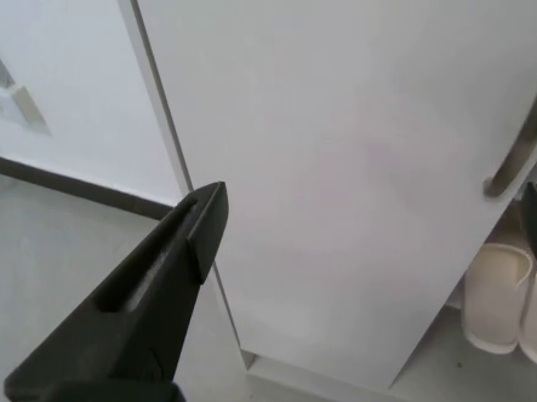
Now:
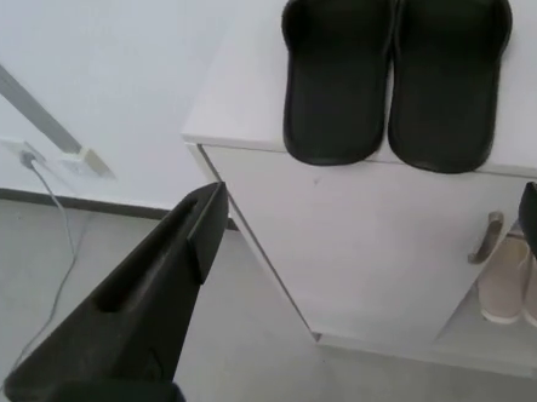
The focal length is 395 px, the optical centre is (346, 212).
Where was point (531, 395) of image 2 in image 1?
out of view
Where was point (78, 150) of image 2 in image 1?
[8, 85]
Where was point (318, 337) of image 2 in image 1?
[251, 361]
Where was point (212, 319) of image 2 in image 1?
hidden
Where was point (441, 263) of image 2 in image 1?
[437, 203]
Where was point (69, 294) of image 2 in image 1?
out of view
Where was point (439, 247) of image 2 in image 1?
[440, 162]
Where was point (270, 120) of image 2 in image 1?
out of view
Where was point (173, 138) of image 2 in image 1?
[124, 80]
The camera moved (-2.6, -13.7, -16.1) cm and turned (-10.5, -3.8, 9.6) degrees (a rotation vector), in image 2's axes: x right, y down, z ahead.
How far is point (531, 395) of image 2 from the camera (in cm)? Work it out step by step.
Same point in image 1: out of view, so can't triangulate
Estimated depth ≈ 95.7 cm
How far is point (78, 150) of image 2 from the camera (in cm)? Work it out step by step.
Same point in image 1: (8, 85)
Lens distortion: small
Corrected for the turn = (8, 85) rotated by (10.5, 3.8, -9.6) degrees = (9, 68)
Shift in y = 68 - 150 = -82 px
Pixels from centre = 68 - 212 = -144 px
Depth = (focal length * move down - pixels from centre * move ahead) / shift = (395 * (-13.7) - (-144) * (-16.1)) / (-82) = (-5411.5 - 2318.4) / (-82) = -7729.9 / (-82) = 94.3 cm
